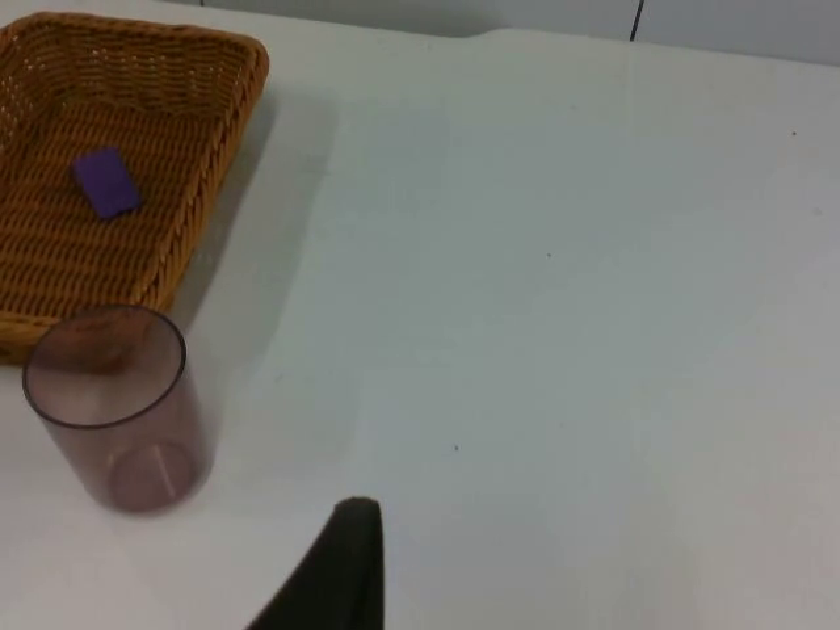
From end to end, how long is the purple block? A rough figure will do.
Somewhere around 4cm.
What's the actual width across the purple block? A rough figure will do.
That'd be about 3cm.
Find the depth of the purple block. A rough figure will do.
53cm.
